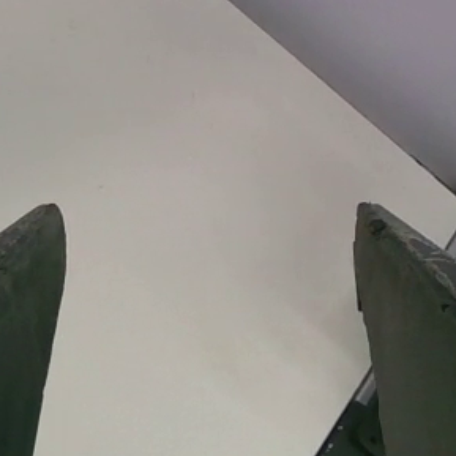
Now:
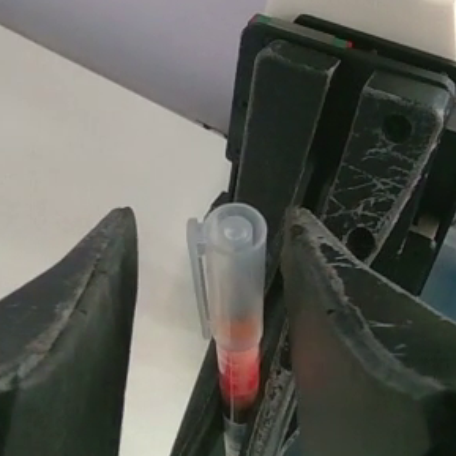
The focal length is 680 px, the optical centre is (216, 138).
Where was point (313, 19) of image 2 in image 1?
moved
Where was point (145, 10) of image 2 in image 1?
[388, 30]
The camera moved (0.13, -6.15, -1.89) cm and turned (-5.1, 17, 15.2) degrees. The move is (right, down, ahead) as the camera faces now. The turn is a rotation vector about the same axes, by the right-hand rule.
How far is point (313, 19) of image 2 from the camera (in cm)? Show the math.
Match in image 1: it moved, so can't triangulate
Estimated depth ≈ 19.4 cm
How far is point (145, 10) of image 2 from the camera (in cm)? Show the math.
Match in image 1: (388, 30)
Lens distortion: small
Without the rotation = (388, 30) rotated by (5.1, -17, -15.2) degrees = (144, -44)
Parallax in y = -44 - 10 = -54 px
Pixels from centre = -44 - 138 = -182 px
Depth = (focal length * move down - pixels from centre * move ahead) / parallax = (680 * (-6.15) - (-182) * (-1.89)) / (-54) = (-4182 - 343.98) / (-54) = -4525.98 / (-54) = 83.8 cm
